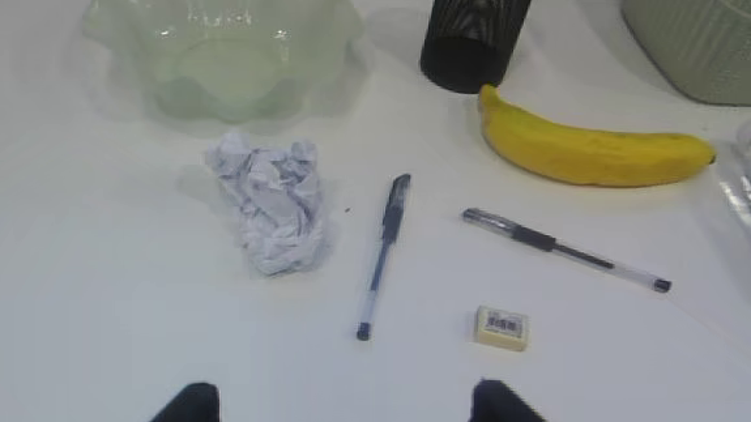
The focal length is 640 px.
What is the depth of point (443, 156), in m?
0.52
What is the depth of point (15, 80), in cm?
52.6
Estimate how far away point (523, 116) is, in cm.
50.8
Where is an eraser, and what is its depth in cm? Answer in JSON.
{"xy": [499, 328], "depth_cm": 40.6}
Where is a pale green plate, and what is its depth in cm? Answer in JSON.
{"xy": [221, 41], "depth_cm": 58.5}
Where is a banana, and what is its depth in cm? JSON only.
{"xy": [566, 154], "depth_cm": 49.1}
